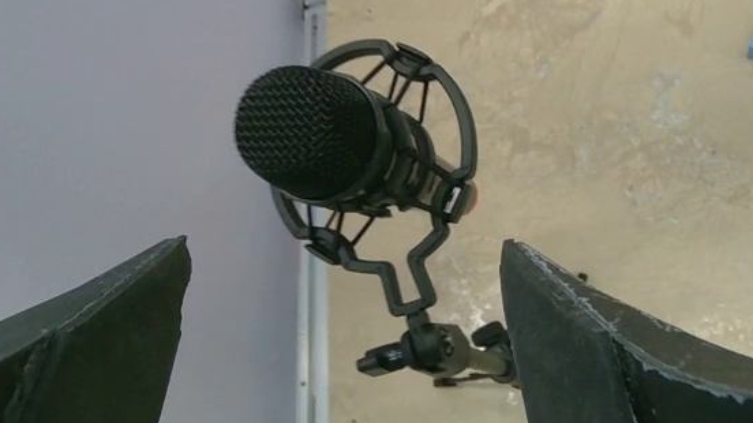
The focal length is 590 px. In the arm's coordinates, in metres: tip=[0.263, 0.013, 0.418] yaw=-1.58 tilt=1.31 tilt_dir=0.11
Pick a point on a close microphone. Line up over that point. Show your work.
Close microphone: at (332, 145)
Where the gripper would land: (556, 371)
Error right in the picture ~ -0.017 m
Error up in the picture ~ 0.043 m
Picture right, in the arm's axes = (cos(yaw), sin(yaw)) = (cos(-1.58), sin(-1.58)) = (-0.009, -1.000)
Picture up, in the arm's axes = (-sin(yaw), cos(yaw)) = (1.000, -0.009)
Move = error right * picture right + error up * picture up = -0.017 * (-0.009, -1.000) + 0.043 * (1.000, -0.009) = (0.043, 0.017) m
New position = tip + move = (0.263, 0.013) + (0.043, 0.017) = (0.306, 0.030) m
Distance to move = sqrt(0.043**2 + 0.017**2) = 0.046 m
Lined up before the move (within 0.02 m)? 0.046 >= 0.02, so no
